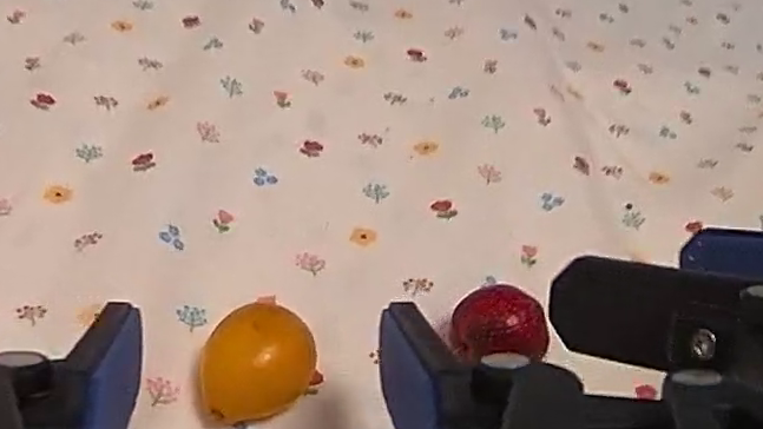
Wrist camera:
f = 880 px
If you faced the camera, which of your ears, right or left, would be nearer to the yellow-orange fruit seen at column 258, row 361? right
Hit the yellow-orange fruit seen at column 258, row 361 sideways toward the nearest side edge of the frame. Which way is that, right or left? left
